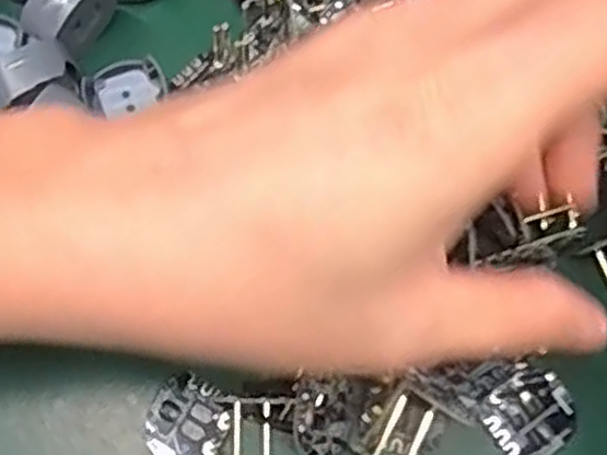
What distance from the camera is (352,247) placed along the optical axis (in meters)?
0.149

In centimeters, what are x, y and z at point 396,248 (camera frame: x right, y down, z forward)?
(1.6, 0.4, 15.2)

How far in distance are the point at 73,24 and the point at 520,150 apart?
149 millimetres

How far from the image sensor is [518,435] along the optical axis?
23.2 cm

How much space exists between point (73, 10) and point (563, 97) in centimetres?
14.9

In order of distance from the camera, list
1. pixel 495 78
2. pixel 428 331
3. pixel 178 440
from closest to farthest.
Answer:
pixel 495 78
pixel 428 331
pixel 178 440

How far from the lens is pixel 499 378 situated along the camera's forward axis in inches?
9.08

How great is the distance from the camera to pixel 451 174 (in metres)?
0.145

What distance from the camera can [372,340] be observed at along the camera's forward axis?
0.529ft

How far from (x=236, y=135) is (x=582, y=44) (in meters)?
0.061

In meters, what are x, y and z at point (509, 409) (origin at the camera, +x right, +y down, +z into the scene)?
(0.054, 0.049, 0.234)

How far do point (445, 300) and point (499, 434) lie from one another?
0.080 m

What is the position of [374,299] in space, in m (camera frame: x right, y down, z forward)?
(0.013, 0.013, 0.156)

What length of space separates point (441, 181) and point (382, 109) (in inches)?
0.62

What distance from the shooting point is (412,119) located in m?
0.144

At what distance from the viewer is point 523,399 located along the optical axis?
0.236m

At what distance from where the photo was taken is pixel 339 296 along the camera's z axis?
153 mm

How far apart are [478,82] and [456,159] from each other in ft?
0.044

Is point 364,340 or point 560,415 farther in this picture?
point 560,415

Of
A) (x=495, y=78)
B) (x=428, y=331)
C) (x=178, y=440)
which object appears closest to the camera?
(x=495, y=78)

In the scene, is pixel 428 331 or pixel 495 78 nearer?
pixel 495 78

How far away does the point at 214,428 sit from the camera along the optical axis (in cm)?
22.9

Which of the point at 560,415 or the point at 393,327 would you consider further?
the point at 560,415
